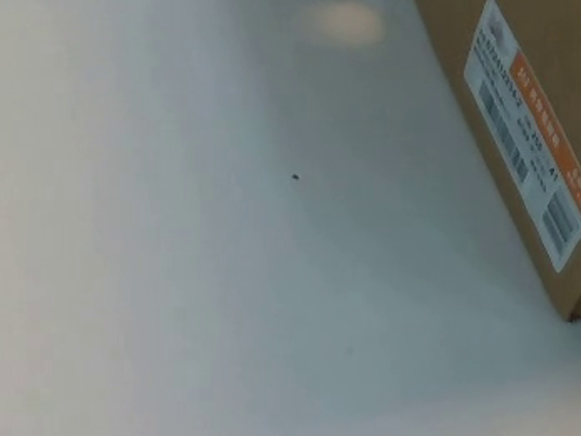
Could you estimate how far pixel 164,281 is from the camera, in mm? ~409 millimeters
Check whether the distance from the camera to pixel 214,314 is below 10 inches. no
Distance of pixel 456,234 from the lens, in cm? ~43.4 centimeters
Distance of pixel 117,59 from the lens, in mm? ~469 millimeters
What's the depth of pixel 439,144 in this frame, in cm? ~45.9 centimeters
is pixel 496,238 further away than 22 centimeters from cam yes
